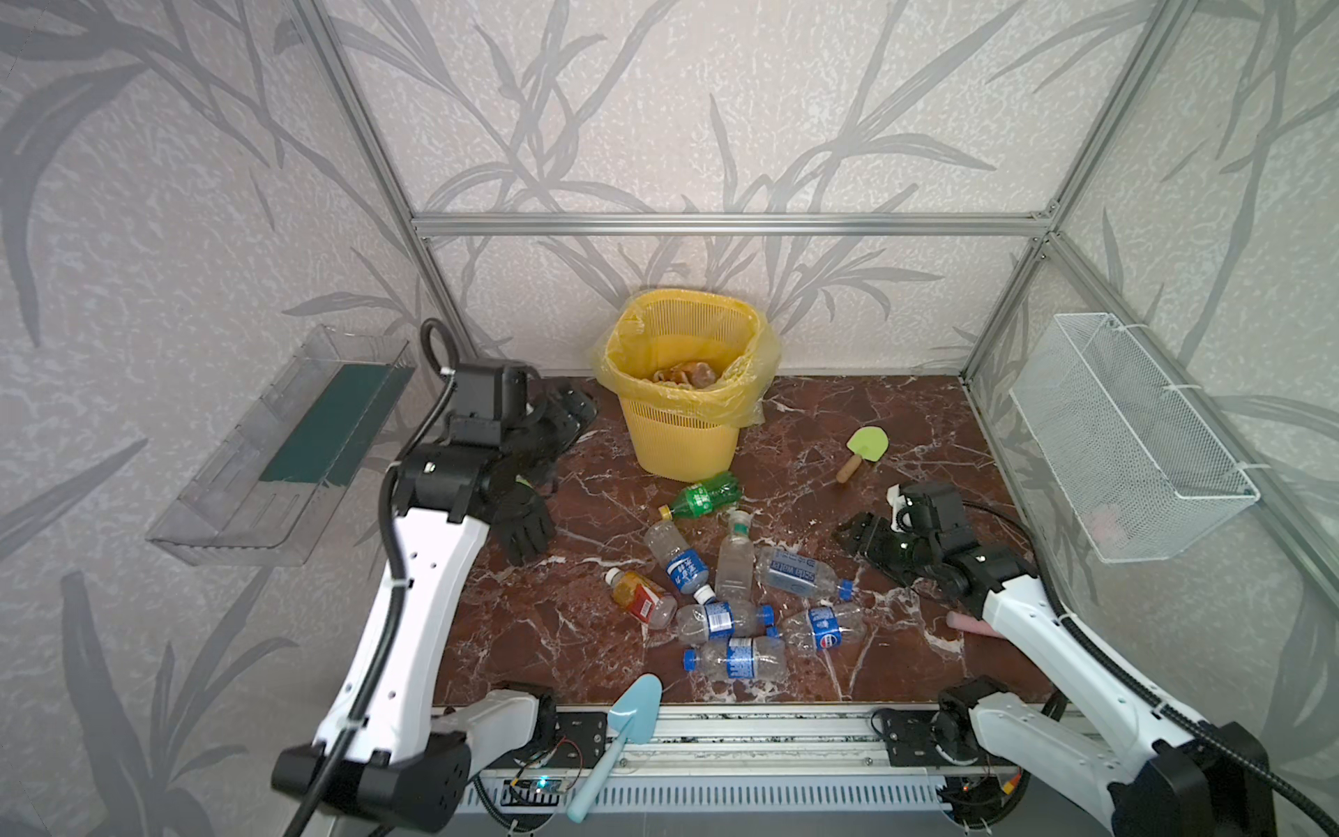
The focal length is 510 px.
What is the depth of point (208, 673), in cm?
59.6
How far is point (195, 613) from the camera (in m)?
0.58
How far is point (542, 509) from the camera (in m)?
1.00
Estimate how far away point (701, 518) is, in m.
0.98
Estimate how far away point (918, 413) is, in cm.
117.0
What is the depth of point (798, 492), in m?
1.04
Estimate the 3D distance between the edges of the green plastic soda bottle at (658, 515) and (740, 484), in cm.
16.9
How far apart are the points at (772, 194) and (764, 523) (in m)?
0.62
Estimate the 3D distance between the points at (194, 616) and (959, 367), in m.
1.45
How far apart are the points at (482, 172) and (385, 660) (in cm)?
82.8
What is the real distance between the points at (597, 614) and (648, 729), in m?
0.20
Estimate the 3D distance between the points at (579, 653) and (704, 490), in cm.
34.2
